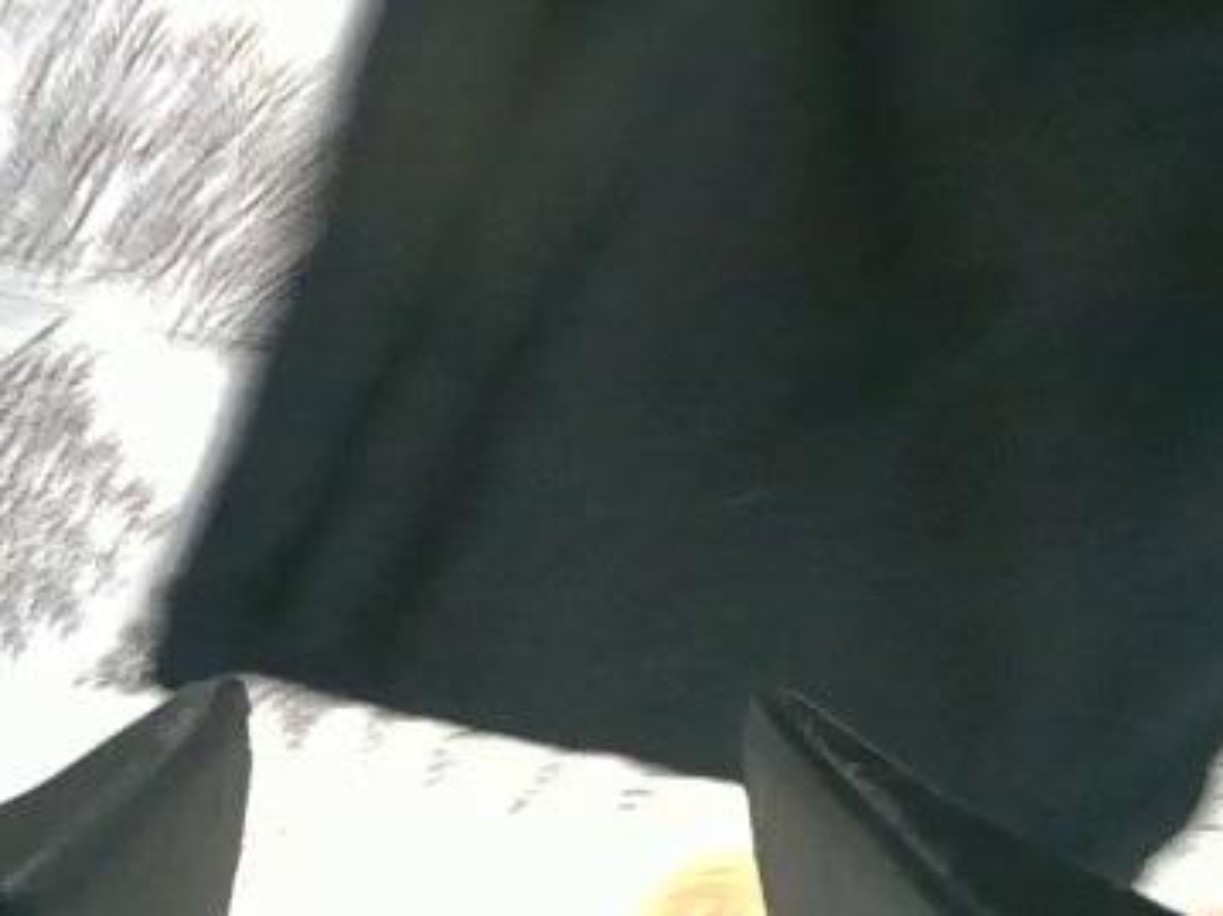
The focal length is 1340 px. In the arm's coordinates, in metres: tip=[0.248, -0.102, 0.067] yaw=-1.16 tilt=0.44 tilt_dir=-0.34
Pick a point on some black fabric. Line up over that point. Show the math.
Black fabric: at (928, 171)
Spot straight below the gripper: (387, 498)
Error right in the picture: about 0.077 m
Error up in the picture: about 0.043 m
Picture right, in the arm's axes = (cos(yaw), sin(yaw)) = (cos(-1.16), sin(-1.16)) = (0.399, -0.917)
Picture up, in the arm's axes = (-sin(yaw), cos(yaw)) = (0.917, 0.399)
Move = error right * picture right + error up * picture up = 0.077 * (0.399, -0.917) + 0.043 * (0.917, 0.399) = (0.070, -0.053) m
New position = tip + move = (0.248, -0.102) + (0.070, -0.053) = (0.318, -0.155) m
Distance to move = sqrt(0.070^2 + (-0.053)^2) = 0.088 m
Lined up before moving (within 0.02 m)? 0.088 >= 0.02, so no
